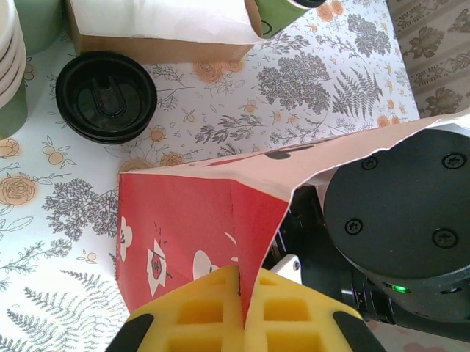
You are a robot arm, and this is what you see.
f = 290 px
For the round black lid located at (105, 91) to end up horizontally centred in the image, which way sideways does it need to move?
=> Right
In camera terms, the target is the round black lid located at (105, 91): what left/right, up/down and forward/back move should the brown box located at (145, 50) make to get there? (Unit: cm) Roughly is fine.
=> Left: 4 centimetres, then down: 5 centimetres, then back: 2 centimetres
